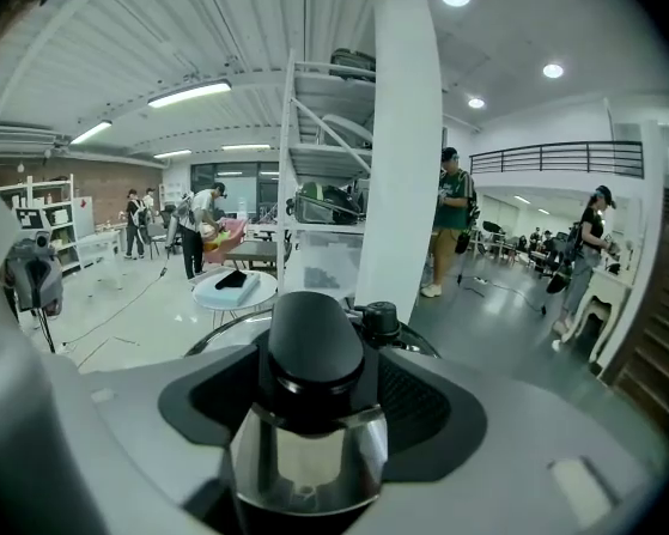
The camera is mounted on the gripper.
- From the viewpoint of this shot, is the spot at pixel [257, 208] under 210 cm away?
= No
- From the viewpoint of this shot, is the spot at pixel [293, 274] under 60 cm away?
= No
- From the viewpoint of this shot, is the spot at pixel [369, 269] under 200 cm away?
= Yes
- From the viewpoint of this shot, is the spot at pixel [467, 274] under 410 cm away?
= Yes
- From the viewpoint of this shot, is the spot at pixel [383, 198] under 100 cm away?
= Yes
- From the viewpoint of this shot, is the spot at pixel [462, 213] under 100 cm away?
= No
